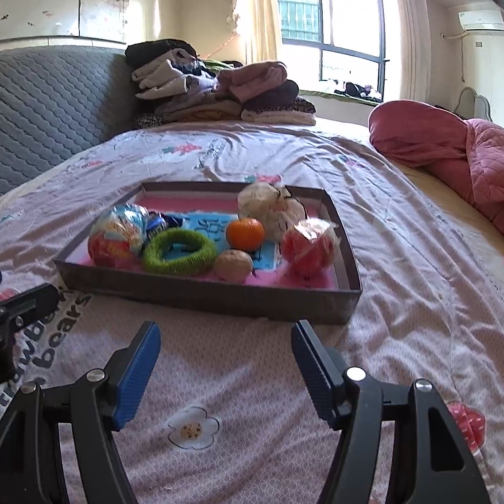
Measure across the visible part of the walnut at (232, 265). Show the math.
Physical size ≈ 3.5 cm
Edges: (214, 262), (252, 270)
Size in pixels = √((252 - 214)² + (270 - 262)²) = 39 px
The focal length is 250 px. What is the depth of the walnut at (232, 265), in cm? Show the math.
Depth = focal length × physical size / size in pixels = 250 × 3.5 / 39 = 22.4 cm
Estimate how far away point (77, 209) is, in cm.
36.6
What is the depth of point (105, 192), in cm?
44.1
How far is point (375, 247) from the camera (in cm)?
27.8
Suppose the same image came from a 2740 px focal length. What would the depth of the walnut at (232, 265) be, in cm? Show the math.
Depth = focal length × physical size / size in pixels = 2740 × 3.5 / 39 = 245.9 cm
